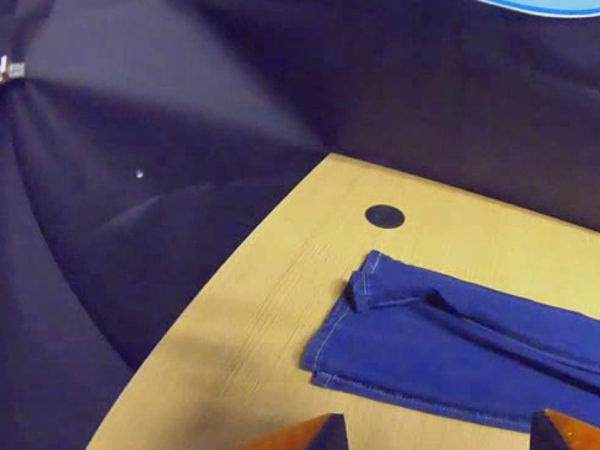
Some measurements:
Which one is less deep in the scene, the surface at (545, 223) or the surface at (448, 384)? Answer in JSON. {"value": "surface at (448, 384)"}
Farther one, the surface at (145, 44) or the surface at (450, 386)? Answer in JSON. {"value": "surface at (145, 44)"}
How far into the scene is the surface at (280, 187), counting from the camera (cm)? Answer in JSON. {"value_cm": 62.7}
From the camera, how far is the surface at (287, 401) (cm)? Answer in JSON. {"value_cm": 28.6}
How far from the camera would you say the surface at (272, 414) is (cm)? Answer in JSON. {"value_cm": 27.6}
